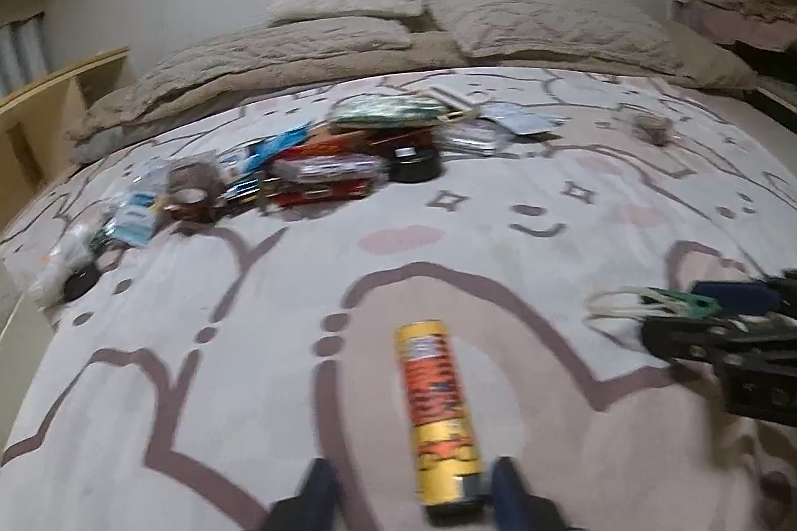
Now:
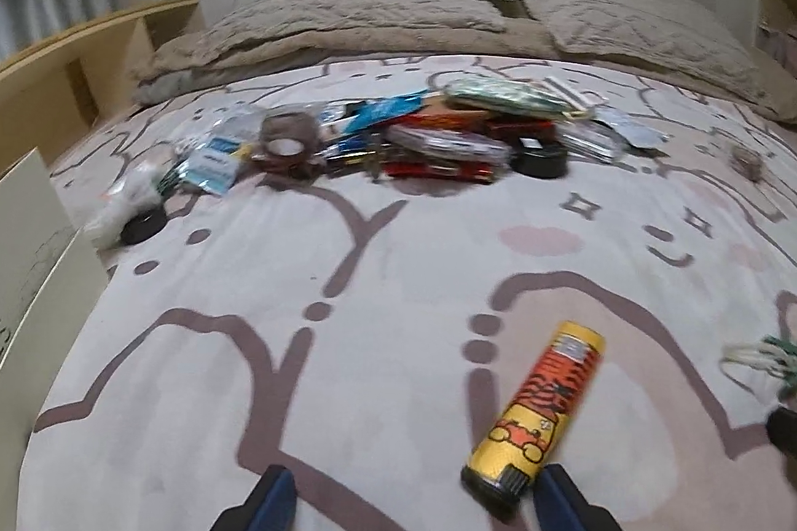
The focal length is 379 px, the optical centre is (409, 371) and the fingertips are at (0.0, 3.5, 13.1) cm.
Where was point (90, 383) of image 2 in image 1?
[41, 420]
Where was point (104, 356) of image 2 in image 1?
[51, 397]
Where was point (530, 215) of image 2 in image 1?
[394, 219]
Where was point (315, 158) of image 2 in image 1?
[218, 201]
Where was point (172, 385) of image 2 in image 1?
[99, 411]
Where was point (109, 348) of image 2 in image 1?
[54, 389]
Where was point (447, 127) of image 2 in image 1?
[327, 153]
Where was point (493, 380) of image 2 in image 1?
[337, 368]
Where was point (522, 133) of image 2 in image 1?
[399, 144]
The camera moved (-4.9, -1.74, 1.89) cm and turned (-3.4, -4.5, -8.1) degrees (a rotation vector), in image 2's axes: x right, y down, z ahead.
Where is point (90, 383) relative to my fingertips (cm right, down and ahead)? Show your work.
In image 1: (41, 420)
Lens distortion: too large to triangulate
Depth ≈ 15.1 cm
Right of the camera ≈ -17.4 cm
Down from the camera ≈ 0.7 cm
From the fingertips = (right, down, depth) - fingertips = (-17.4, 0.7, 15.1) - (0.0, 3.5, 13.1) = (-17.4, -2.8, 2.0) cm
If I closed now, would that point be between the fingertips? no
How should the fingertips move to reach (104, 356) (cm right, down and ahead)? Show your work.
In image 1: (51, 397)
Lens distortion: too large to triangulate
Depth ≈ 16.2 cm
Right of the camera ≈ -17.3 cm
Down from the camera ≈ -0.9 cm
From the fingertips = (right, down, depth) - fingertips = (-17.3, -0.9, 16.2) - (0.0, 3.5, 13.1) = (-17.3, -4.4, 3.1) cm
If I closed now, would that point be between the fingertips? no
